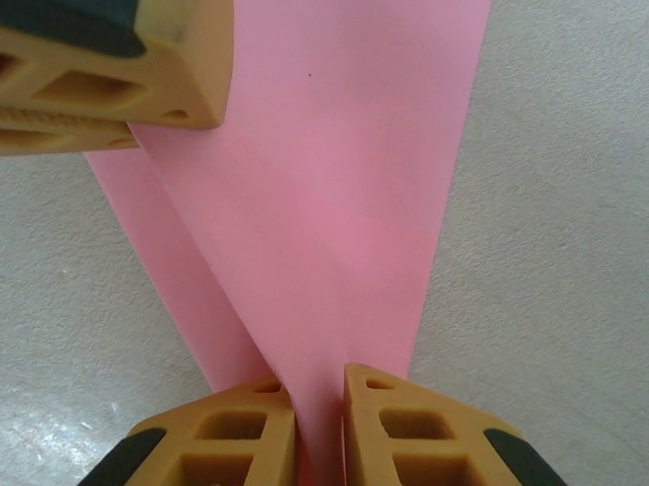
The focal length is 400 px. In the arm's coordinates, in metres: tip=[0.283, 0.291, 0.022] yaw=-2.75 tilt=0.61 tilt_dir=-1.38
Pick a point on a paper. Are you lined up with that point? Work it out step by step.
Paper: pixel (305, 207)
Spot straight below the gripper: (325, 384)
Gap right in the picture ≈ -0.004 m
Gap up in the picture ≈ 0.043 m
Picture right, in the arm's axes = (cos(yaw), sin(yaw)) = (cos(-2.75), sin(-2.75)) = (-0.924, -0.382)
Picture up, in the arm's axes = (-sin(yaw), cos(yaw)) = (0.382, -0.924)
Move = gap right · picture right + gap up · picture up = -0.004 · (-0.924, -0.382) + 0.043 · (0.382, -0.924) = (0.020, -0.038) m
Target = tip + move = (0.283, 0.291) + (0.020, -0.038) = (0.303, 0.253) m
Length of the move = √(0.020² + (-0.038)²) = 0.043 m
Lined up (within 0.02 m)? 0.043 ≥ 0.02, so no
